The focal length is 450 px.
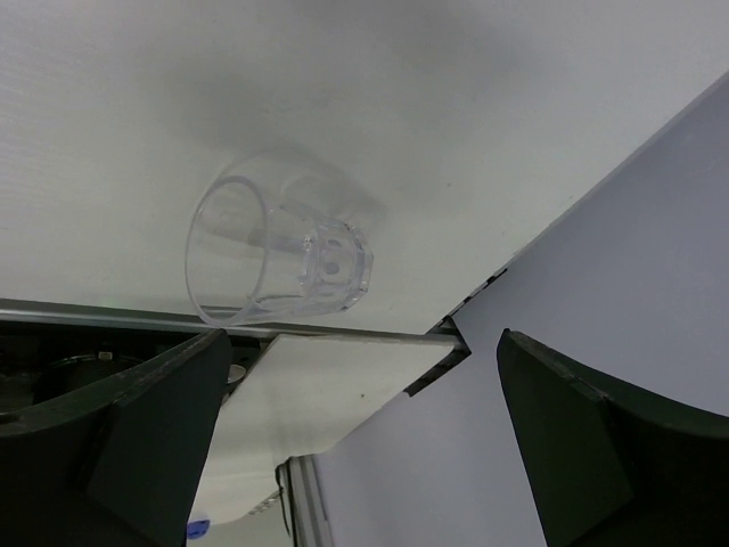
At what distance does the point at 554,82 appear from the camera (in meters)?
0.205

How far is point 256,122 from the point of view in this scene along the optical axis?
179mm

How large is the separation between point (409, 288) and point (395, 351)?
9.0cm

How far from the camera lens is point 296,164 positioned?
20.1 centimetres

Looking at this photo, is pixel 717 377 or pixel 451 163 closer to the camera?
pixel 451 163

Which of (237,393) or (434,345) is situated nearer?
(237,393)

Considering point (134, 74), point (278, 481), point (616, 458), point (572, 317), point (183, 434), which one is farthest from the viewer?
point (278, 481)

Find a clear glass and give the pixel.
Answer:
(273, 256)

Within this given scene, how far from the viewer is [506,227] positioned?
0.945 feet

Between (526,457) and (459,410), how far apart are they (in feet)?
1.048

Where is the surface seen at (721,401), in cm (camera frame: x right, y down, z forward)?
(22.0, 7.9, 27.0)

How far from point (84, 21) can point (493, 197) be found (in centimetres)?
20.7

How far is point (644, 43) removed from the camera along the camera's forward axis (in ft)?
0.660

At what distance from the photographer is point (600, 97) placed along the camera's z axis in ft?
0.723

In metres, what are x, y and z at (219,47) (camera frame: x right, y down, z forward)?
(-0.048, -0.076, 0.152)

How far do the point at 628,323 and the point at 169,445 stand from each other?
316 millimetres

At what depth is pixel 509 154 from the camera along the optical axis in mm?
235

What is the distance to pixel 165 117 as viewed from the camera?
0.166m
